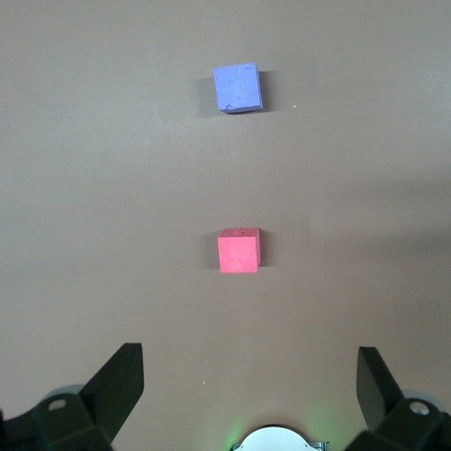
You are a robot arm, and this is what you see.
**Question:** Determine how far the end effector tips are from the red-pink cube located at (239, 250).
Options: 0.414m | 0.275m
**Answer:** 0.414m

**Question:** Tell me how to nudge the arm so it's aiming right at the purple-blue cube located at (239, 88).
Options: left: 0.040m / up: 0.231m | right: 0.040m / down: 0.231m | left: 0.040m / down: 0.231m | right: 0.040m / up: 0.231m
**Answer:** left: 0.040m / up: 0.231m

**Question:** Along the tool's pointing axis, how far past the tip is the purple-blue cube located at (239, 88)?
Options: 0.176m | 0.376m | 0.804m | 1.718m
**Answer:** 0.376m

